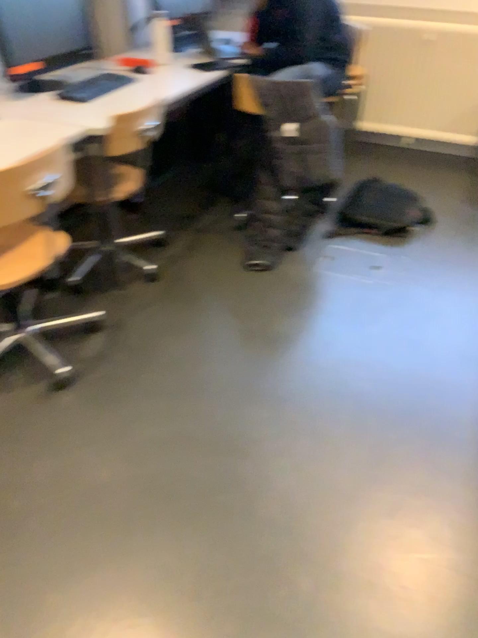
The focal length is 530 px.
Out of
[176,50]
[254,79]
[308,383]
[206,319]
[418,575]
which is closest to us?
[418,575]

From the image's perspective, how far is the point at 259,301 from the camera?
240cm

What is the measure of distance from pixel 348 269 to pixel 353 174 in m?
1.35

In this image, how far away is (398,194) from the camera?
299 centimetres

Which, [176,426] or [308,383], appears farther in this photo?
[308,383]

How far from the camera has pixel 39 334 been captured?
2137 millimetres

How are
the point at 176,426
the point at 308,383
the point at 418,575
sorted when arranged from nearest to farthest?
1. the point at 418,575
2. the point at 176,426
3. the point at 308,383

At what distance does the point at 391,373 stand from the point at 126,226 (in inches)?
58.7

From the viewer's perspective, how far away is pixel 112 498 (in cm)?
156

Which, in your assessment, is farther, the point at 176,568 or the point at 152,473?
the point at 152,473

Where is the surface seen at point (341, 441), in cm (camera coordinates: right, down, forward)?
(34, 42, 175)

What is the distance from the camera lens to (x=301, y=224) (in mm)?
2695

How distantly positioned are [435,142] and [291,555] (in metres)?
3.37

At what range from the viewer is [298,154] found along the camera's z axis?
2570 millimetres

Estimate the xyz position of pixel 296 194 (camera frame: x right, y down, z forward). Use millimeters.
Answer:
(291, -588, 2662)

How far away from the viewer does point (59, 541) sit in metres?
1.45

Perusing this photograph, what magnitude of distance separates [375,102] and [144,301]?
99.9 inches

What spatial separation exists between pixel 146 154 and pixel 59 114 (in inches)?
15.9

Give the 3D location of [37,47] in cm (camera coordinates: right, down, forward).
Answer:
(-85, -112, 226)

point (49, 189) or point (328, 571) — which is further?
point (49, 189)

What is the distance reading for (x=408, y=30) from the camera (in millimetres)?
3604

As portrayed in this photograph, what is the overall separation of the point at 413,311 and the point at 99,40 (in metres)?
2.35

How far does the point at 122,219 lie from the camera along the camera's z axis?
102 inches
